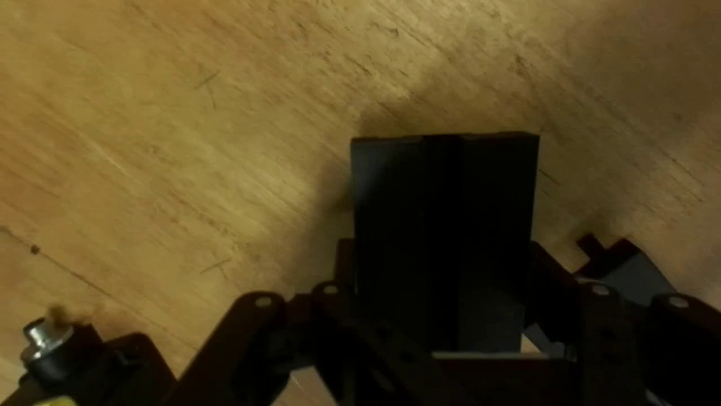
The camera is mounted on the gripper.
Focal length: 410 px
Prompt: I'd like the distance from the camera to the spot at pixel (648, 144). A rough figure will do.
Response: 177 millimetres

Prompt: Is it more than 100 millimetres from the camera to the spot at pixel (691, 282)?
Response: yes

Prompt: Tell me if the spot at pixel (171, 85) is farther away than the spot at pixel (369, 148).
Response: yes

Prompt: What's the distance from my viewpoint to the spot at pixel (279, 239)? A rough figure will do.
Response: 203 millimetres

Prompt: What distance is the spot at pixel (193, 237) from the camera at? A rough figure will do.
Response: 205 millimetres

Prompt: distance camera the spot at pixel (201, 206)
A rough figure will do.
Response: 200 millimetres

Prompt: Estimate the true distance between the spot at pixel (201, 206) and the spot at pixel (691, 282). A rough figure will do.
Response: 238 millimetres

